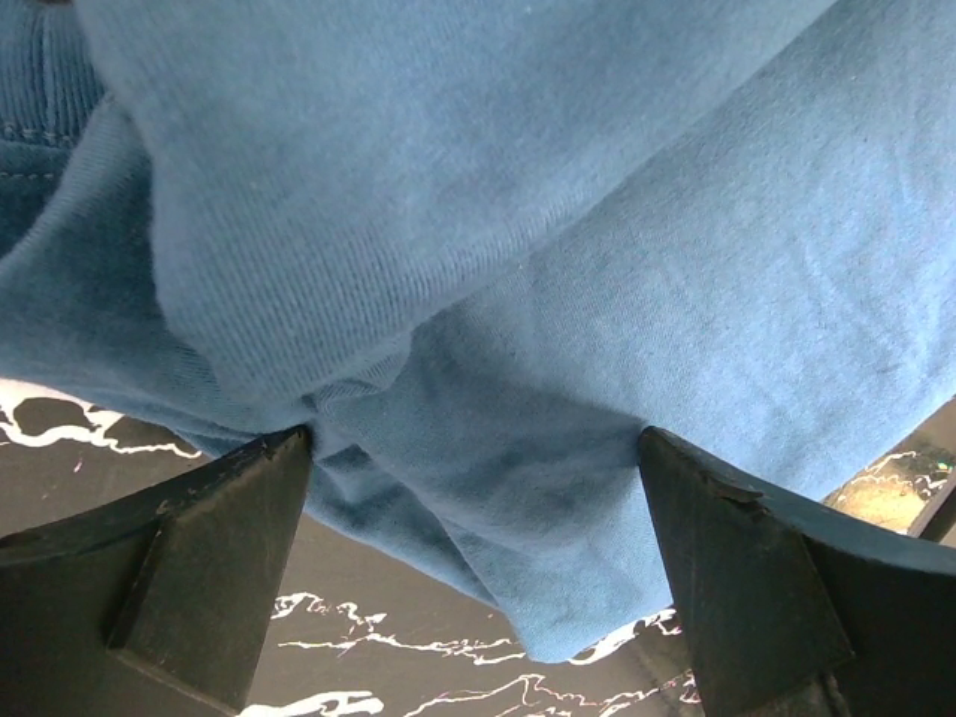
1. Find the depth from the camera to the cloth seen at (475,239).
6.9 cm.
